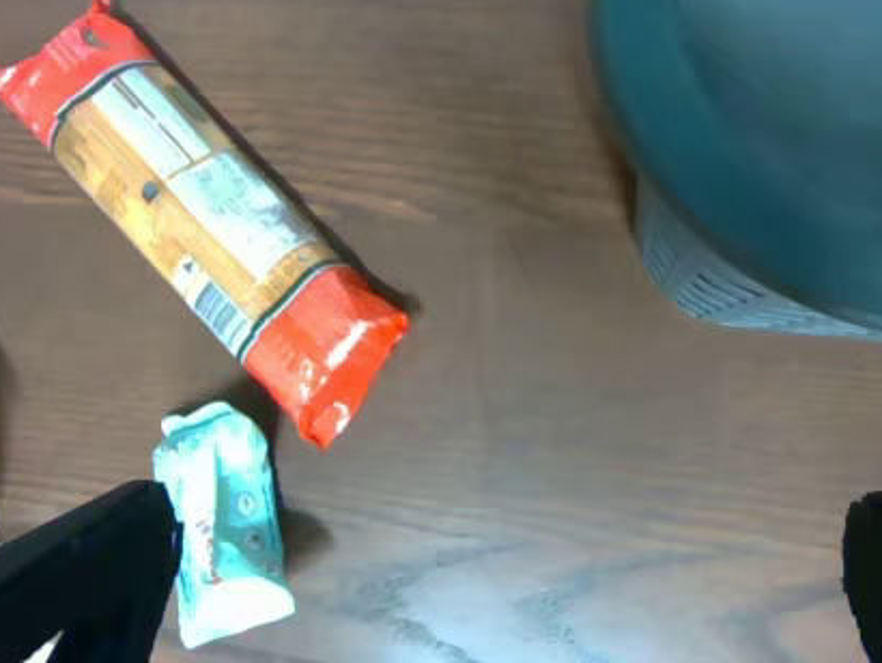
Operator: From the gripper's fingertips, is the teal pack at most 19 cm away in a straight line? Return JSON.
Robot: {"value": false}
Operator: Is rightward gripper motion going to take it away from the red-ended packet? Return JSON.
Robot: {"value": true}
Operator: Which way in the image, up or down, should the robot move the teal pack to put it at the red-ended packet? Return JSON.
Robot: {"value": "up"}
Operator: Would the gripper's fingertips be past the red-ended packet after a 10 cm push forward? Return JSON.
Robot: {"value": false}
